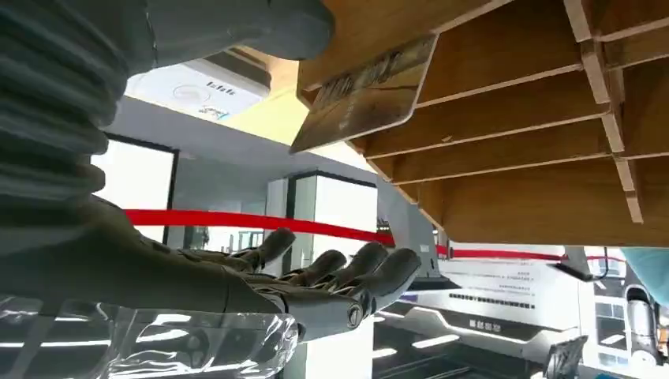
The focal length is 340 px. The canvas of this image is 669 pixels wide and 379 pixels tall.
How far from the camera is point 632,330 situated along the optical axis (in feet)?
4.377

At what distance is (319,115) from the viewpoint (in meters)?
0.130

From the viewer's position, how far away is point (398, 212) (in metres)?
1.388

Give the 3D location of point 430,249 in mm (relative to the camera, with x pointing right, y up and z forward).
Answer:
(389, -236, 1396)

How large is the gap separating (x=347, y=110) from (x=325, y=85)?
3.3cm

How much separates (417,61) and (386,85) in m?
0.012

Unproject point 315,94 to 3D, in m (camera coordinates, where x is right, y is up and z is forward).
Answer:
(-0.009, 0.044, 0.155)

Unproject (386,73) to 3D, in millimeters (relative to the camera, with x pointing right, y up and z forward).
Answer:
(17, 39, 113)

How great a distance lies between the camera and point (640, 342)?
130.8cm

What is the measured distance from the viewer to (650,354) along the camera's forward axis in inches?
50.55

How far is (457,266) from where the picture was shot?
16.066 feet

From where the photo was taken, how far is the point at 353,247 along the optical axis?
3324mm

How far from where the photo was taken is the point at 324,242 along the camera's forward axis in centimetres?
313.5

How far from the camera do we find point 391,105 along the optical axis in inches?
3.96
